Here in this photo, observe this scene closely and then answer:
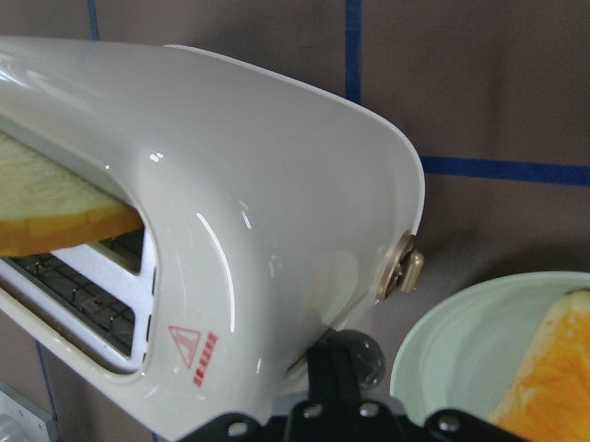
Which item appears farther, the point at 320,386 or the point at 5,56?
the point at 5,56

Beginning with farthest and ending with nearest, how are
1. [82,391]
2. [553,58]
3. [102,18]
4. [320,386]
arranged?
[82,391]
[102,18]
[553,58]
[320,386]

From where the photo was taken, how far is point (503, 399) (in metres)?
0.23

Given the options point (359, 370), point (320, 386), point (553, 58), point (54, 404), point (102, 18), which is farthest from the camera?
point (54, 404)

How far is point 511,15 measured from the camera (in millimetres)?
208

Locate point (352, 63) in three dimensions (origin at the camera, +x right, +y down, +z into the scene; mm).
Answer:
(31, -93, 256)

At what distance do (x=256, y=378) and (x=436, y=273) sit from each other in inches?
6.36

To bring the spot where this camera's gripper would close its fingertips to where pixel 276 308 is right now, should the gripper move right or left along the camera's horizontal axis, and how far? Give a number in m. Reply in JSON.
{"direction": "left", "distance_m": 0.018}

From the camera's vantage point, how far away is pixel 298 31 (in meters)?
0.27

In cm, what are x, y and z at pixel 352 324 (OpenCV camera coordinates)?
(2.4, 4.9, 19.5)

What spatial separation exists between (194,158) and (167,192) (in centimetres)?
1.3

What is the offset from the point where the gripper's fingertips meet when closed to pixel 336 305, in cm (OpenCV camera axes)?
(0.3, -2.6, 0.9)

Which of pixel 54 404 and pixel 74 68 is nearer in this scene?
pixel 74 68

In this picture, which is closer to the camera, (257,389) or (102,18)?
(257,389)

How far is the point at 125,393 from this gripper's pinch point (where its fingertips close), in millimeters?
79

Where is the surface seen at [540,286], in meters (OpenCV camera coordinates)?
(0.124, 0.035, 0.219)

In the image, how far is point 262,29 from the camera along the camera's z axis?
0.28 metres

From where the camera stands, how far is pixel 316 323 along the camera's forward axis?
158 mm

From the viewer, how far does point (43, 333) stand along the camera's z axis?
0.615 ft

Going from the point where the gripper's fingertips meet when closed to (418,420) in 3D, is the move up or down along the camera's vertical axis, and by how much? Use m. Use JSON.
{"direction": "down", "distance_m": 0.073}

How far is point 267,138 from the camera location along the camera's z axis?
15.9 centimetres

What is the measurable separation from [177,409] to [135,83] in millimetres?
122

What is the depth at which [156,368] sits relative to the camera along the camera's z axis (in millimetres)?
151

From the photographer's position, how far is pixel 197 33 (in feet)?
1.02

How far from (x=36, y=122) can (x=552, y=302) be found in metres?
0.25

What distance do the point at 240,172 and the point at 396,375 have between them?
0.19 m

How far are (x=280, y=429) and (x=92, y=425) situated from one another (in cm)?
59.5
